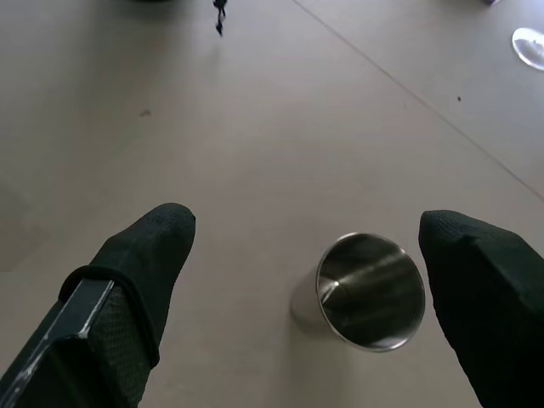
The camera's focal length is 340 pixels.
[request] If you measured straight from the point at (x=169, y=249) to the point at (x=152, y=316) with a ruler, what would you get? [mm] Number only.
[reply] 18
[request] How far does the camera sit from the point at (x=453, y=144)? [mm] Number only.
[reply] 327
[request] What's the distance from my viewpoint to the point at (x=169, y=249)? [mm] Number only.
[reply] 83
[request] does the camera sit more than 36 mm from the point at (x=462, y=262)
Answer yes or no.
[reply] yes
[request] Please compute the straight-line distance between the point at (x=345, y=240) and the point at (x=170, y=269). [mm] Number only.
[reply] 129
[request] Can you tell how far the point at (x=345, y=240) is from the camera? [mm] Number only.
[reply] 192
